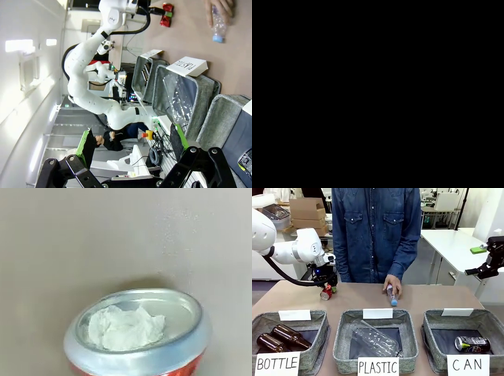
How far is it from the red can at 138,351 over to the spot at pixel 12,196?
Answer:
roughly 7.4 cm
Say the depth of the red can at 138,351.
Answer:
roughly 9.6 cm
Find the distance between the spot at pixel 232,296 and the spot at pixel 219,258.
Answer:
roughly 1.9 cm
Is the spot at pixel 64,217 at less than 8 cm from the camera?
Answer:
no
